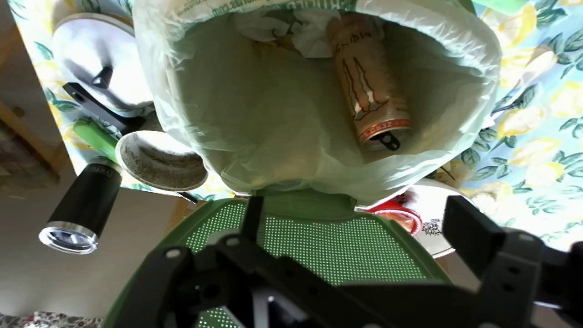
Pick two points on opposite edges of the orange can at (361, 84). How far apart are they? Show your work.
Physical size: about 5.5 cm
Edge pixels: (342, 91), (391, 74)
Size in the image = sqrt((391 - 342)^2 + (91 - 74)^2) = 52 px
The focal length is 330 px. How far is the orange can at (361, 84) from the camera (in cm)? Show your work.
Distance = focal length * physical size / size in the image = 330 * 5.5 / 52 = 34.9 cm
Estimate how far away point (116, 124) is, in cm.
55.5
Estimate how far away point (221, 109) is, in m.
0.330
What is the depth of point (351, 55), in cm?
37.3
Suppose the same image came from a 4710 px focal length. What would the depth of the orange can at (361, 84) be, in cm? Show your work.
Distance = focal length * physical size / size in the image = 4710 * 5.5 / 52 = 498.2 cm
